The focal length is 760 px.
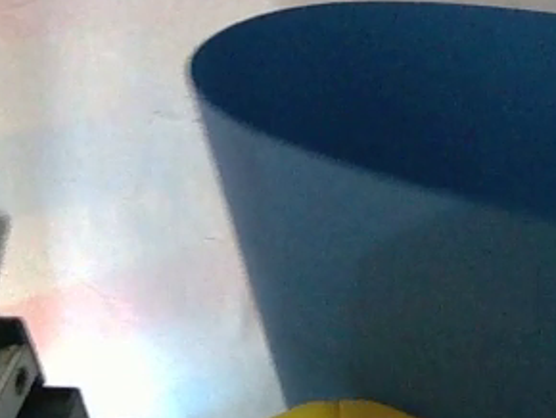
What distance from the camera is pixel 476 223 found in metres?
0.068

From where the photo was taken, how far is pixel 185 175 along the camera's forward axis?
177 mm

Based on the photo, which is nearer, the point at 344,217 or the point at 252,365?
the point at 344,217

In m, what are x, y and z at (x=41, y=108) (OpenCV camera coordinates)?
(-0.076, -0.033, 0.245)

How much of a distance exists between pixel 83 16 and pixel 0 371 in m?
0.095

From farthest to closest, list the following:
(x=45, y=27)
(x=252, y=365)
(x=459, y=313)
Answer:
(x=45, y=27)
(x=252, y=365)
(x=459, y=313)

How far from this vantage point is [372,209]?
0.251ft

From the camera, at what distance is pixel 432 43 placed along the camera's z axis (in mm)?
97

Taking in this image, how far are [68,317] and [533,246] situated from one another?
0.227 meters

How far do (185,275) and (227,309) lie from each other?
19 millimetres

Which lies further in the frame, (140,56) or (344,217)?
(140,56)

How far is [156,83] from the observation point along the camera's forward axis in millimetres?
177

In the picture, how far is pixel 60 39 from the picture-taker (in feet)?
0.724

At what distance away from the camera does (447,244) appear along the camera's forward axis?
0.071 meters

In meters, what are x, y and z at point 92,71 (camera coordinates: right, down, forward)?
(-0.050, -0.037, 0.206)

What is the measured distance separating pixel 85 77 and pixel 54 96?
2.7 cm

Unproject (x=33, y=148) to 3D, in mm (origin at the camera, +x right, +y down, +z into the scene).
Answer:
(-83, -21, 261)

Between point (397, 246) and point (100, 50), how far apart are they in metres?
0.143

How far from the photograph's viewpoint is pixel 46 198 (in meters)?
0.259

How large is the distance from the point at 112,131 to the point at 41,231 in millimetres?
83

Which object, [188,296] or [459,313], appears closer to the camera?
[459,313]

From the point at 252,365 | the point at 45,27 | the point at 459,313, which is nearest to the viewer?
the point at 459,313

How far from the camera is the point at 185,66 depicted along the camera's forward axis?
0.542ft
